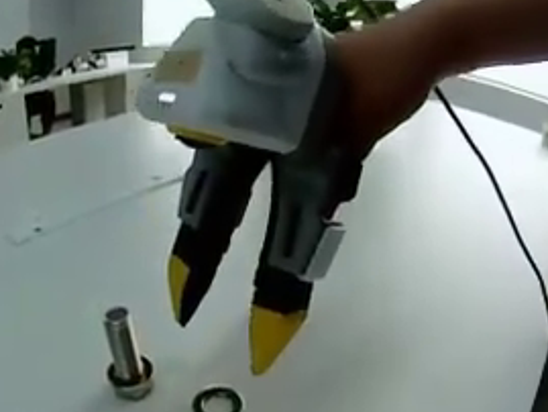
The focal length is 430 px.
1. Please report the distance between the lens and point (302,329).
35.1 centimetres
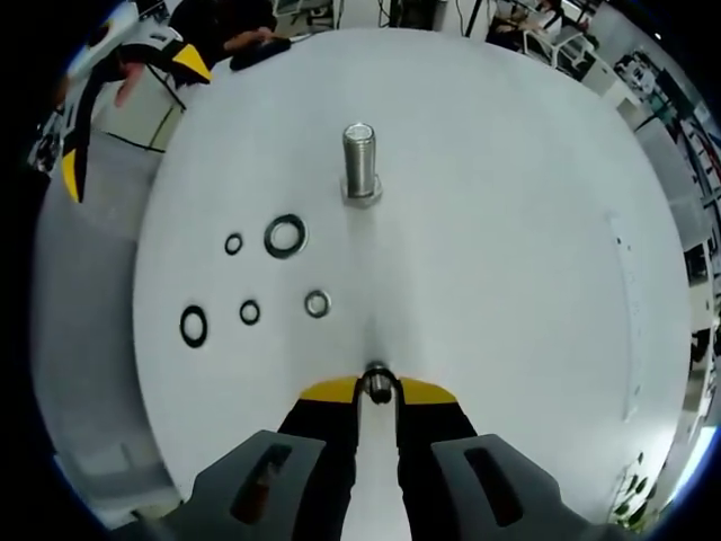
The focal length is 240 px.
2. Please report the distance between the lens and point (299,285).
16.7 centimetres
